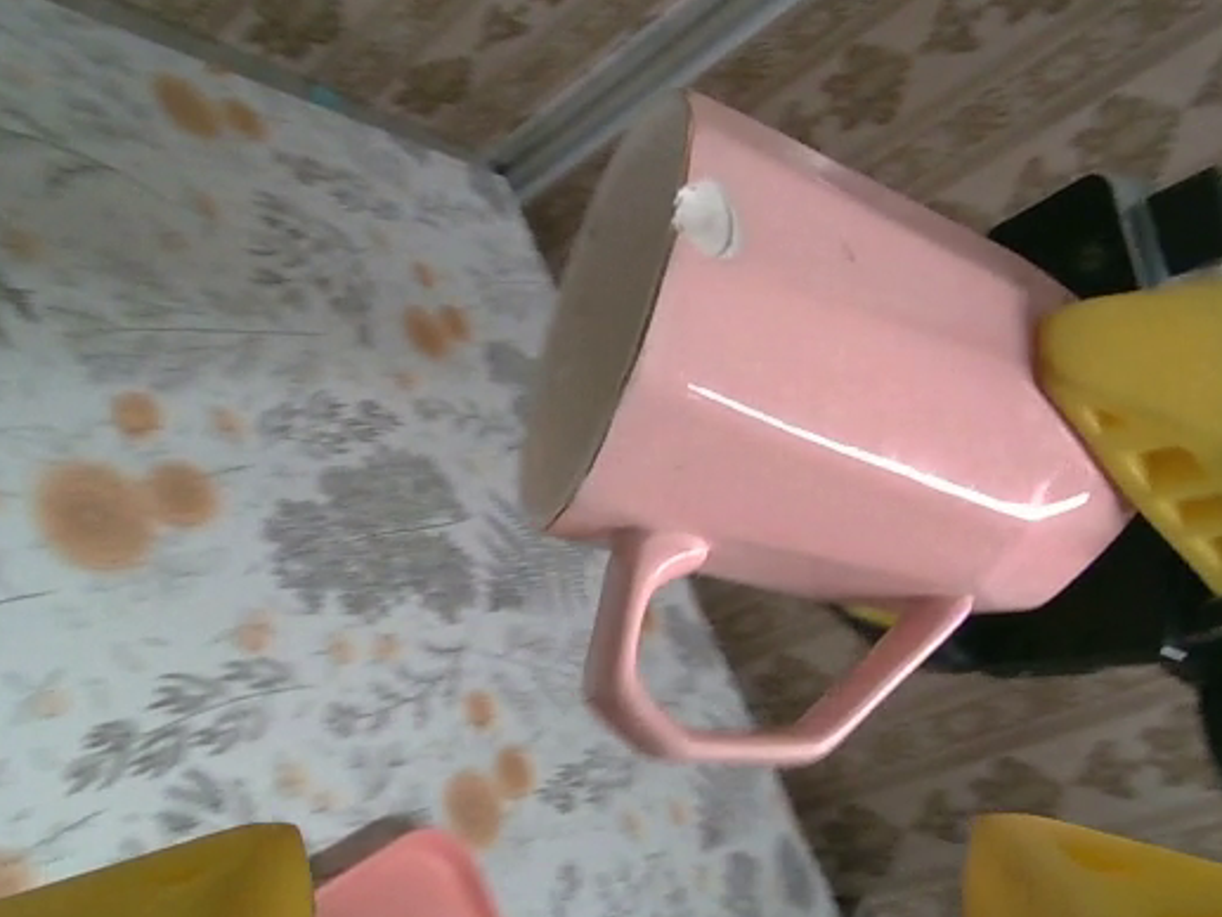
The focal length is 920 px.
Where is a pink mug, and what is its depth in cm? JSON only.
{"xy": [788, 402], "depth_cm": 14.2}
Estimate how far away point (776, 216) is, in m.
0.14
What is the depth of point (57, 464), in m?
0.35
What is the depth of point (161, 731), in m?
0.34
